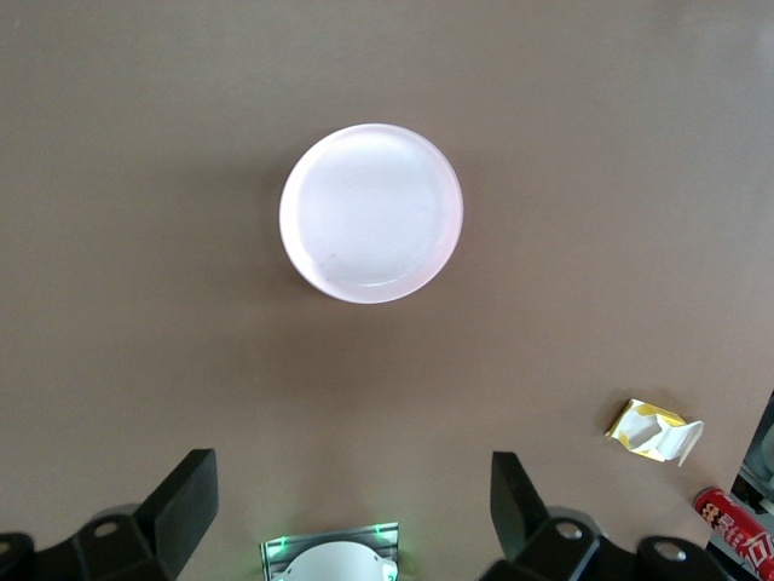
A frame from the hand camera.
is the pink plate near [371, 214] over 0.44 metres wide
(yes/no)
No
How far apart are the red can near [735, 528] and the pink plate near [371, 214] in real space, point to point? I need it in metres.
0.733 metres
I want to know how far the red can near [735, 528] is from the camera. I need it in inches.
27.8 inches
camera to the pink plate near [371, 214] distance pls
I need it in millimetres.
488 millimetres
